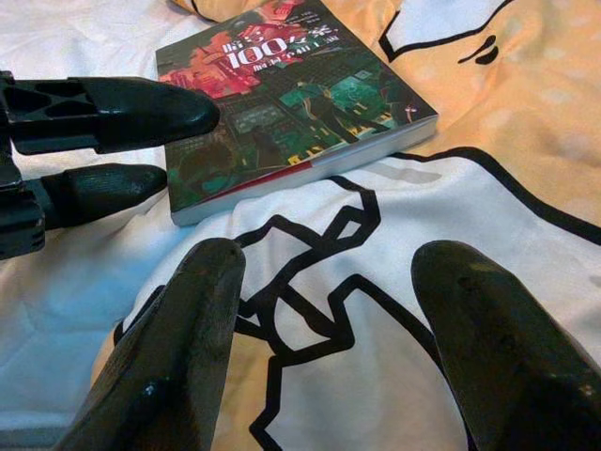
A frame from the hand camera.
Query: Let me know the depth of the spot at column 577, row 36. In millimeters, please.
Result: Roughly 202 millimeters
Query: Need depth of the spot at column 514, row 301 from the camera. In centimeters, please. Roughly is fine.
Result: Roughly 7 centimeters
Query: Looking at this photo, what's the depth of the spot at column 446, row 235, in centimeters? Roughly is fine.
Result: Roughly 15 centimeters
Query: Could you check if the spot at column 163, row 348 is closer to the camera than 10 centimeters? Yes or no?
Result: Yes
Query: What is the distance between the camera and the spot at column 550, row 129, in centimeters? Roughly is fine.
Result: Roughly 16 centimeters
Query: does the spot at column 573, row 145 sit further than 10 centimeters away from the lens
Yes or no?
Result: Yes
